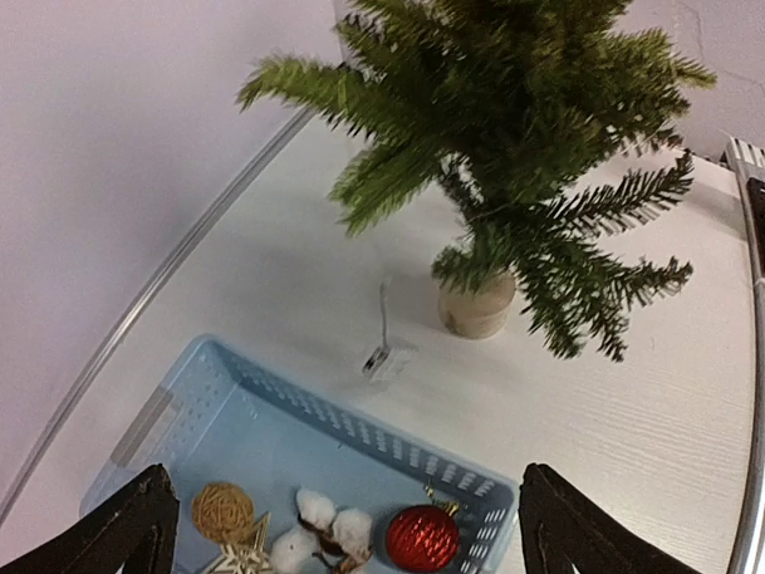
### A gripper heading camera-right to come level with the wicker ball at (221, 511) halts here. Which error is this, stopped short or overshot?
Overshot.

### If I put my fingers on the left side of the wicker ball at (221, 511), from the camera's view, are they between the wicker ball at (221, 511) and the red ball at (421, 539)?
No.

